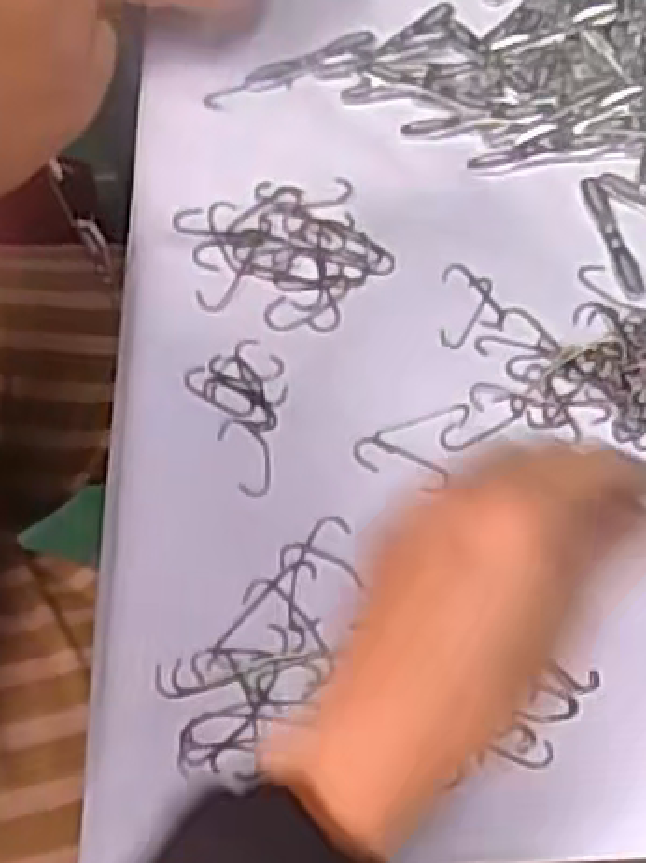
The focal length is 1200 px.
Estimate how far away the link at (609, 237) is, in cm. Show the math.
Edges: (588, 178), (639, 297)
True size: about 5.9 cm
Size in the image = sqrt((639 - 588)^2 + (297 - 178)^2) = 129 px
Depth = focal length * true size / size in the image = 1200 * 5.9 / 129 = 54.9 cm
